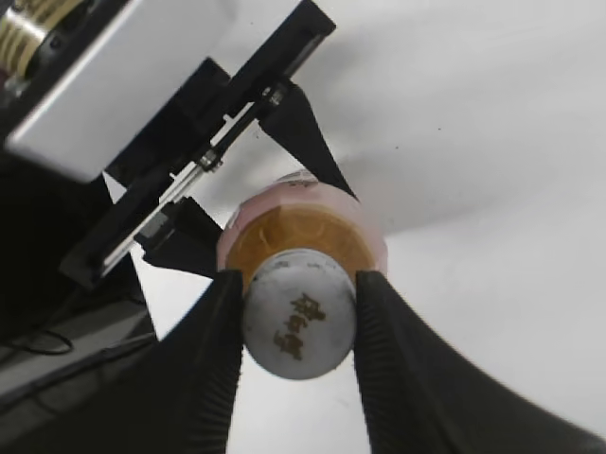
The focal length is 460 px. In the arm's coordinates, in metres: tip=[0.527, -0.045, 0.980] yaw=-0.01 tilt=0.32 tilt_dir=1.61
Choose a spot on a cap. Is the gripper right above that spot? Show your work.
Cap: at (298, 315)
Going straight down, the gripper lands at: (300, 307)
Error right in the picture ≈ 0.000 m
Error up in the picture ≈ 0.005 m
Picture right, in the arm's axes = (cos(yaw), sin(yaw)) = (cos(-0.01), sin(-0.01)) = (1.000, -0.010)
Picture up, in the arm's axes = (-sin(yaw), cos(yaw)) = (0.010, 1.000)
Move = error right × picture right + error up × picture up = 0.000 × (1.000, -0.010) + 0.005 × (0.010, 1.000) = (0.000, 0.005) m
New position = tip + move = (0.527, -0.045) + (0.000, 0.005) = (0.527, -0.040) m
Length of the move = √(0.000² + 0.005²) = 0.005 m
Lined up (within 0.02 m)? 0.005 < 0.02, so yes
